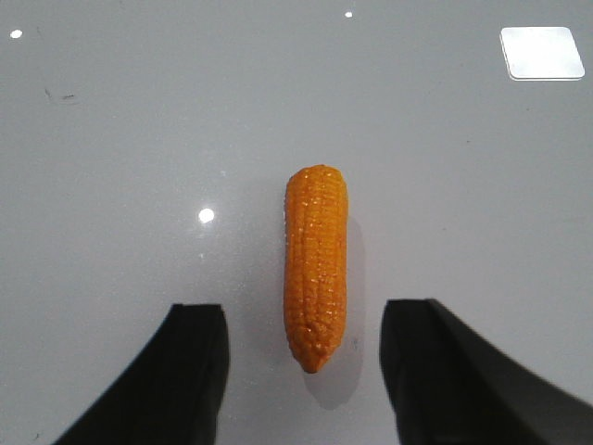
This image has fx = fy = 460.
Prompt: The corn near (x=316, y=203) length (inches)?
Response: 5.3 inches

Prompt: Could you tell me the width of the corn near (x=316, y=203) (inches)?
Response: 1.5 inches

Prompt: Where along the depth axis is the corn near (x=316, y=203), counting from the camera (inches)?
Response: 11.7 inches

